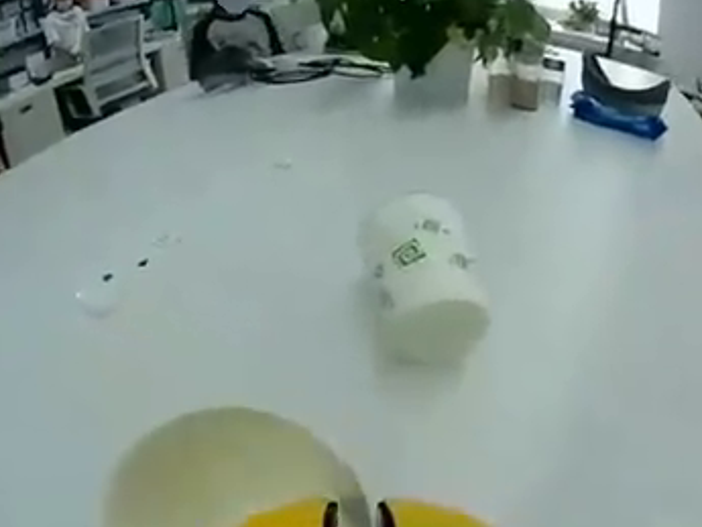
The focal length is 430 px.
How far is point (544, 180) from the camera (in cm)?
42.3
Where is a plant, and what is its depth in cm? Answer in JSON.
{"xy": [393, 3], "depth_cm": 51.7}
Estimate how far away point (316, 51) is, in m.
1.074
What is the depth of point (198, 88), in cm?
86.4
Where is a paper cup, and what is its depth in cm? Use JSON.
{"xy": [434, 318], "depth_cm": 21.5}
